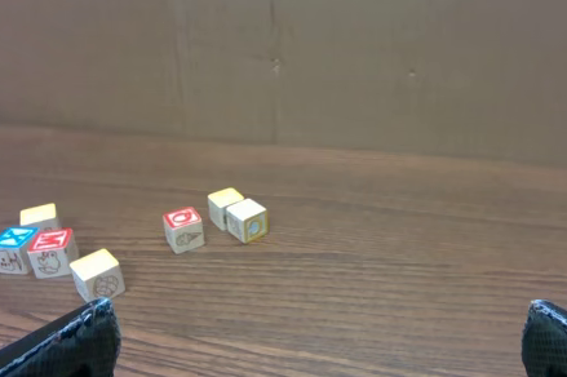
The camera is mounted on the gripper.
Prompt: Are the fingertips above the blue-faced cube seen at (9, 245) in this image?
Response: No.

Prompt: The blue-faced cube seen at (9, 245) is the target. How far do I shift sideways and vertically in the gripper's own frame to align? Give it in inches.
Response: The gripper should go 10.7 inches left and 5.6 inches down.

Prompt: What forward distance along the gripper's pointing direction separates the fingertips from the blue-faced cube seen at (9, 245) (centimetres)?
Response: 23.0 centimetres more.

